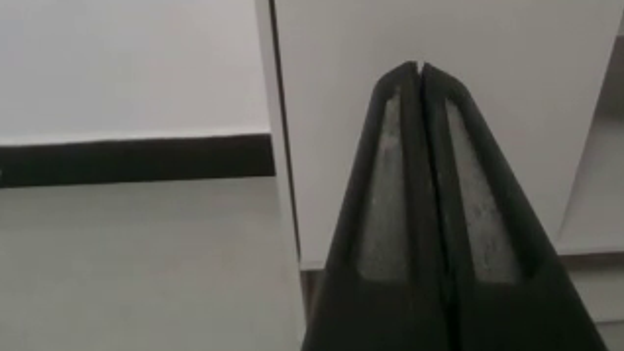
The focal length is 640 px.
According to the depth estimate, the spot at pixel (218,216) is 25.7 inches from the camera.
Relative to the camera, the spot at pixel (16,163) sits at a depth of 26.3 inches.
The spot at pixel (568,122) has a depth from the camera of 15.2 inches.
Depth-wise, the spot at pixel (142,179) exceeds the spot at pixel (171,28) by 4.3 inches.
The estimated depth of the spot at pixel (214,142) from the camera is 25.7 inches.
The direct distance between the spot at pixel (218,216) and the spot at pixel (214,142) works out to 2.9 inches.
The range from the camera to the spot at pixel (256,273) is 24.0 inches.
